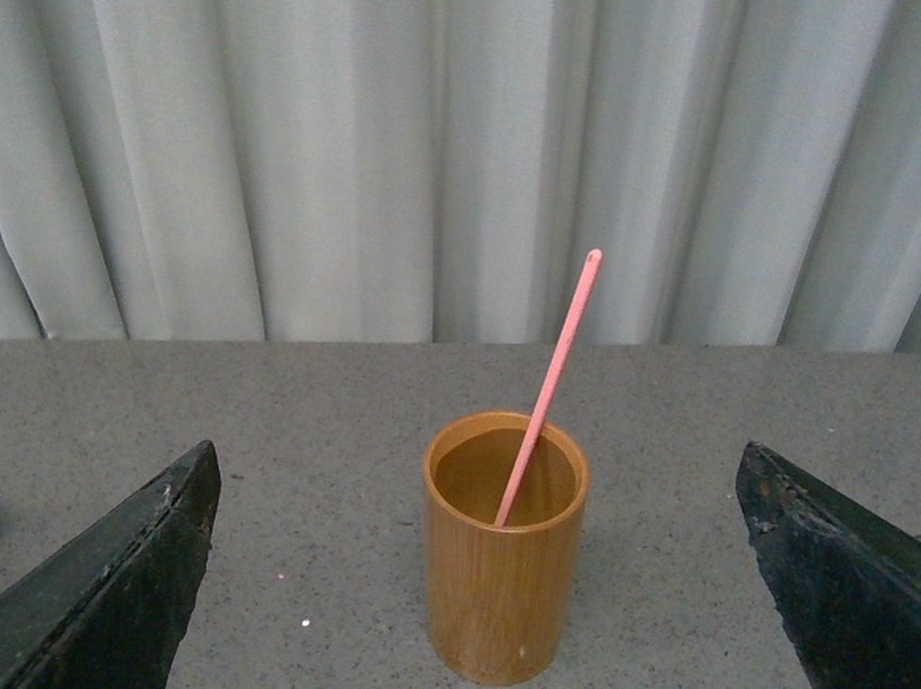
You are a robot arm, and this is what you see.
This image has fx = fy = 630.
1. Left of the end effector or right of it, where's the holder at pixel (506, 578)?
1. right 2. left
1
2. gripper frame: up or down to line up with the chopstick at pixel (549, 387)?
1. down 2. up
1
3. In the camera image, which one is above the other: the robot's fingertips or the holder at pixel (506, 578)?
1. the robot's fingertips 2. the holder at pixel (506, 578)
1
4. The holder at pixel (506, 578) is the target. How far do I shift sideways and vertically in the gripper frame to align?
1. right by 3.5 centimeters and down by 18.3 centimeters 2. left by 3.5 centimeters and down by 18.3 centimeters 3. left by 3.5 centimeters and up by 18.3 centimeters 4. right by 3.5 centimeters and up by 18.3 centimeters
1
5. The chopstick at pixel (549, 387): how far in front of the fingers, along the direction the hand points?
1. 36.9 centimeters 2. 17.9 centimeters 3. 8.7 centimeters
2
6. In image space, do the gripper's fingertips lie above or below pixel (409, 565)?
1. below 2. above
2
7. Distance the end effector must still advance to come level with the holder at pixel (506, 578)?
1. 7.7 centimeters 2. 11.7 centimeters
2
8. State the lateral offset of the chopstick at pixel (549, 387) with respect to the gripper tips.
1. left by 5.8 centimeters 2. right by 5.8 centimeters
2
